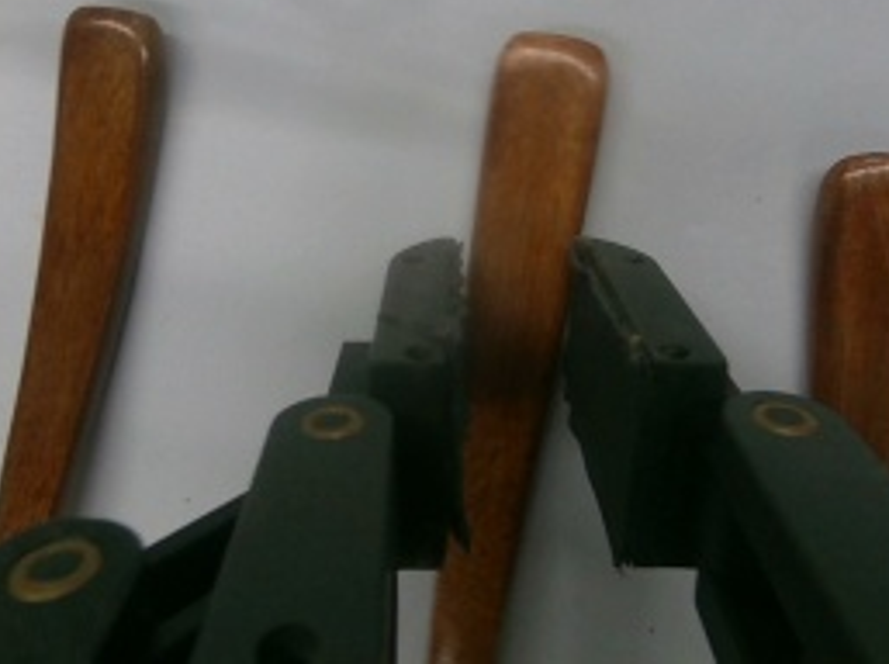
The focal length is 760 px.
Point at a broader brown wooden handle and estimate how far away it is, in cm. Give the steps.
Pixel: (112, 36)
Edge pixels: (39, 274), (125, 287)
Apparent size = sqrt((125 - 39)**2 + (287 - 274)**2) = 87 px
Real size ~ 1.3 cm
Depth = focal length * real size / apparent size = 760 * 1.3 / 87 = 11.4 cm
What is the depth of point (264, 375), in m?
0.116
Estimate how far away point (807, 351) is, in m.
0.105
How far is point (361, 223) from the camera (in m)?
0.114
